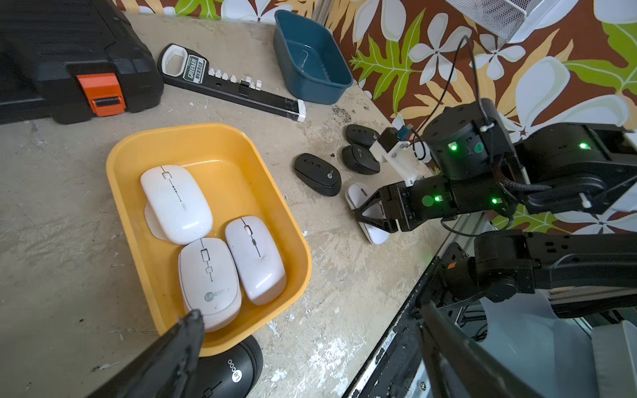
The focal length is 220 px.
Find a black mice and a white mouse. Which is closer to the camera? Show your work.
Black mice: at (359, 161), depth ≈ 46.5 cm
White mouse: at (177, 213), depth ≈ 26.8 cm
Depths: 26.8 < 46.5
Closer to the camera: white mouse
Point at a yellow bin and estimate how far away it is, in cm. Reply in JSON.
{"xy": [211, 148], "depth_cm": 33.6}
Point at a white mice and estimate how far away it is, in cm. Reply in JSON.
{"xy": [209, 278], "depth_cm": 24.9}
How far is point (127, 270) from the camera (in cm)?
24.9
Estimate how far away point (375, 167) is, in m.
0.488
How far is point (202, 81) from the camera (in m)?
0.405
